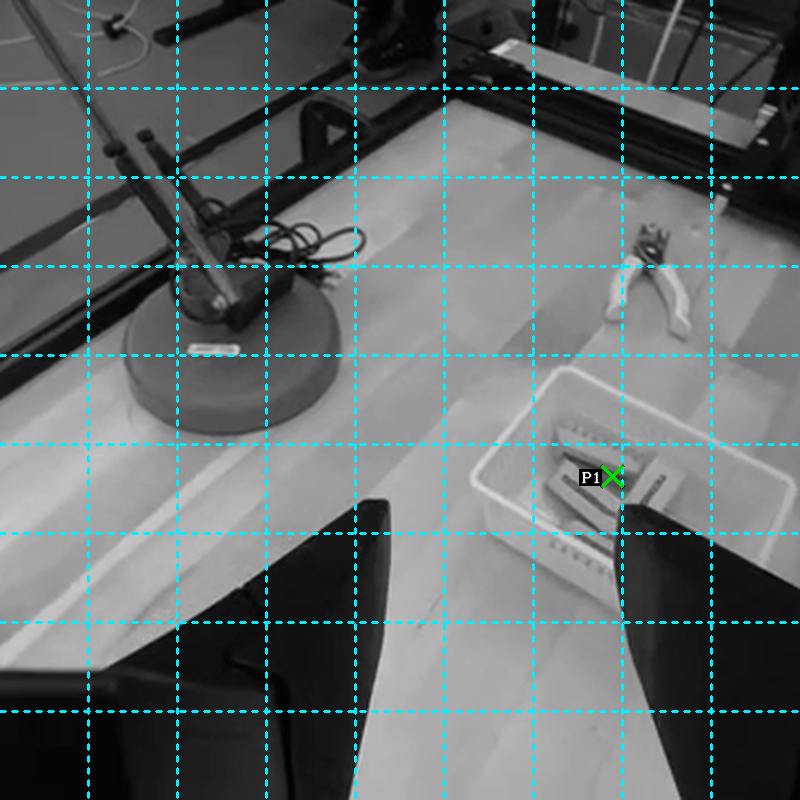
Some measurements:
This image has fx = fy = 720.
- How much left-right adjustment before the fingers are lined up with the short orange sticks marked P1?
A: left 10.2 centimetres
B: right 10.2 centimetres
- B: right 10.2 centimetres
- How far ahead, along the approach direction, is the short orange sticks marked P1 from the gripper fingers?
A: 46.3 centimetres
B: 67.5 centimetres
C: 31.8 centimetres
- C: 31.8 centimetres
